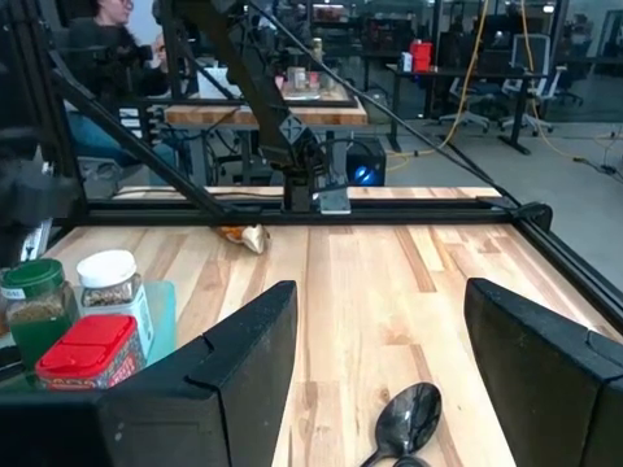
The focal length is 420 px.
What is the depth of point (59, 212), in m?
0.358
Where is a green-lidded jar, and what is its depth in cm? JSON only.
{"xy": [43, 310], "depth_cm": 35.1}
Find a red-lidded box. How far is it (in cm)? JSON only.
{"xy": [95, 357], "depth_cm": 30.3}
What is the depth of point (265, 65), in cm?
56.3
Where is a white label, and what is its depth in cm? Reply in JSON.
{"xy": [13, 293], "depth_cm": 33.7}
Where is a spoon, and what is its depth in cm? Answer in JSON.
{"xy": [409, 417], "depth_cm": 34.5}
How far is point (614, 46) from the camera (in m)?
4.423
